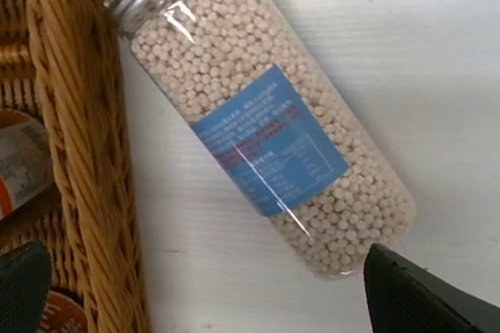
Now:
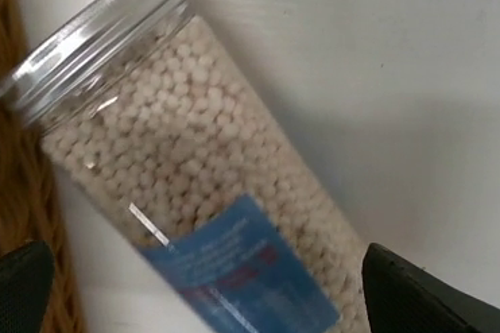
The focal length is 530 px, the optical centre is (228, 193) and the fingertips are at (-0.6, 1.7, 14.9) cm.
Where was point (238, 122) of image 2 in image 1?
[268, 22]
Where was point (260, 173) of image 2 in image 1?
[284, 57]
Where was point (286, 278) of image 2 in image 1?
[306, 131]
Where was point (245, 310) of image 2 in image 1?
[276, 160]
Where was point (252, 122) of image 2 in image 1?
[278, 23]
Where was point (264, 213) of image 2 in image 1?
[288, 82]
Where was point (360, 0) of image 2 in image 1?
out of view
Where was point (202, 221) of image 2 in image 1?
[244, 88]
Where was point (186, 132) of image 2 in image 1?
[232, 31]
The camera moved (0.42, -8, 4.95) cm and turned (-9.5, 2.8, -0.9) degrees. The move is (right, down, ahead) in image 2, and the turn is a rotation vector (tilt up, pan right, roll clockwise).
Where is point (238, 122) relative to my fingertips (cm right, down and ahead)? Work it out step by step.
Same point in image 1: (268, 22)
Lens distortion: small
Corrected for the turn = (268, 22) rotated by (9.5, -2.8, 0.9) degrees = (247, -80)
Disparity in y = -80 − 122 = -202 px
Pixels from centre = -80 − 193 = -273 px
Depth = (focal length × move down − pixels from centre × move ahead) / disparity = (530 × (-8) − (-273) × 4.95) / (-202) = (-4240 − (-1351.35)) / (-202) = -2888.65 / (-202) = 14.3 cm
Right of the camera = (x − centre x) × depth / focal length = (238 − 228) × 14.3 / 530 = 0.3 cm
Down from the camera = (y − centre y) × depth / focal length = (122 − 193) × 14.3 / 530 = -1.9 cm
From the fingertips = (right, down, depth) − fingertips = (0.3, -1.9, 14.3) − (-0.6, 1.7, 14.9) = (0.9, -3.6, -0.6) cm
Would closing now pinch that exact spot? no
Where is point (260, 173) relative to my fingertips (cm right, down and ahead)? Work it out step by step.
Same point in image 1: (284, 57)
Lens distortion: small
Corrected for the turn = (284, 57) rotated by (9.5, -2.8, 0.9) degrees = (263, -40)
Disparity in y = -40 − 173 = -213 px
Pixels from centre = -40 − 193 = -233 px
Depth = (focal length × move down − pixels from centre × move ahead) / disparity = (530 × (-8) − (-233) × 4.95) / (-213) = (-4240 − (-1153.35)) / (-213) = -3086.65 / (-213) = 14.5 cm
Right of the camera = (x − centre x) × depth / focal length = (260 − 228) × 14.5 / 530 = 0.9 cm
Down from the camera = (y − centre y) × depth / focal length = (173 − 193) × 14.5 / 530 = -0.5 cm
From the fingertips = (right, down, depth) − fingertips = (0.9, -0.5, 14.5) − (-0.6, 1.7, 14.9) = (1.5, -2.2, -0.4) cm
Would closing now pinch that exact spot? maybe
